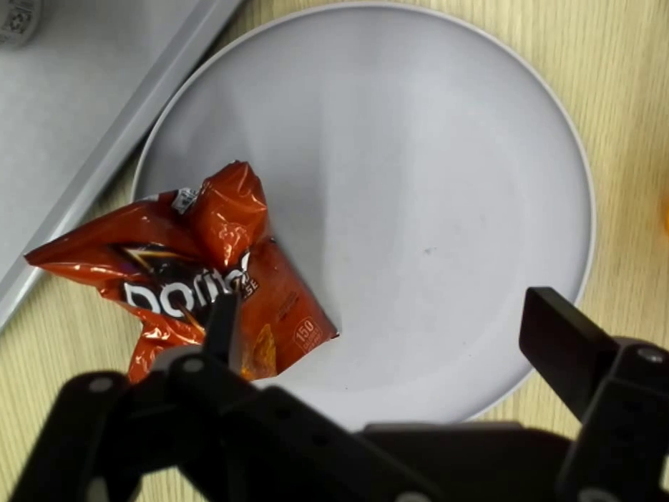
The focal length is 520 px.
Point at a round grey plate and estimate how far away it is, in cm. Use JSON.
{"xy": [429, 179], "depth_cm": 29.9}
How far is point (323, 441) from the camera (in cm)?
8.2
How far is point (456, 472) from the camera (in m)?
0.083
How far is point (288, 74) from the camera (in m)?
0.284
